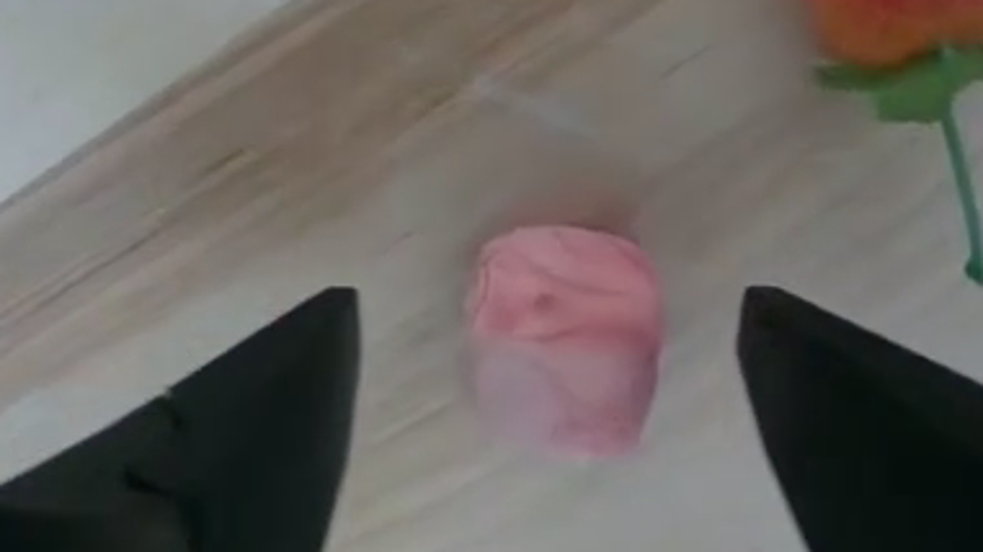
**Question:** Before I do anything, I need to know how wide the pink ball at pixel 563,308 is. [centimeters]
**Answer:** 2.4 cm

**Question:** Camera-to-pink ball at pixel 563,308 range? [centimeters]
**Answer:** 10.3 cm

